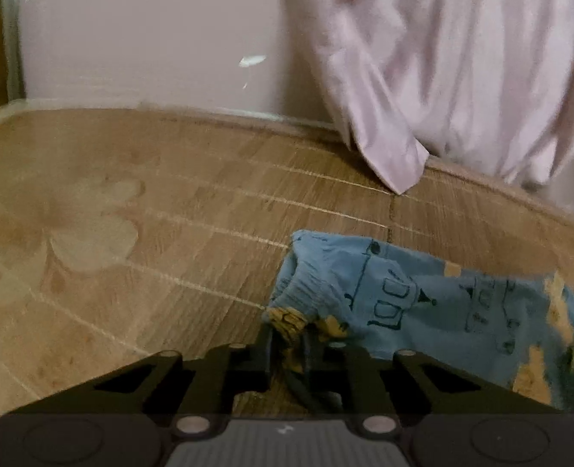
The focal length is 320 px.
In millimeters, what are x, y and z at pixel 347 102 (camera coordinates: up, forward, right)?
(141, 314, 64)

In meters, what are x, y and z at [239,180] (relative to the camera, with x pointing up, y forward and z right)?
(0.056, 0.327, -0.050)

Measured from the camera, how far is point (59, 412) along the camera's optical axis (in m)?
0.048

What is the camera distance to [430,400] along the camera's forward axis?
6.1cm

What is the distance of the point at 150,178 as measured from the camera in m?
0.315

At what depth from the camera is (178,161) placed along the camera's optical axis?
0.352m

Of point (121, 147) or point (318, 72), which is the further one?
point (121, 147)

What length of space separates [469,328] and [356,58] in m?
0.278

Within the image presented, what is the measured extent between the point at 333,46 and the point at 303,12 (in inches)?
1.89

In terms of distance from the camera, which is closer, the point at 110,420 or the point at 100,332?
the point at 110,420

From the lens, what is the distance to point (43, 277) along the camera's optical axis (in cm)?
18.9

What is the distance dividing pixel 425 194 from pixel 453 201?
3.9 cm

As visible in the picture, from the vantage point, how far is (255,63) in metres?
0.455

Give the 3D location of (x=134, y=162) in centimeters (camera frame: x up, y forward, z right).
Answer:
(8.7, 34.2, -18.3)

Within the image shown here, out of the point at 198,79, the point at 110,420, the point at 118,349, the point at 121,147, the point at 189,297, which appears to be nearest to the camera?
the point at 110,420

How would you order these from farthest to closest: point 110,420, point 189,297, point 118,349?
point 189,297, point 118,349, point 110,420

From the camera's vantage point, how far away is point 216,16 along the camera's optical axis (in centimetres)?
41.7

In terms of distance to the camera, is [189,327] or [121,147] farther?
[121,147]

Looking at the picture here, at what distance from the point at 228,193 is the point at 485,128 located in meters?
0.403

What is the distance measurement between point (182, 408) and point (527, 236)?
415 millimetres

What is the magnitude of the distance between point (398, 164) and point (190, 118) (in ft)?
1.067

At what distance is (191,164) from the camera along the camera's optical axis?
0.349 metres

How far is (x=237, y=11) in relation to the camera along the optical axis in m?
0.406
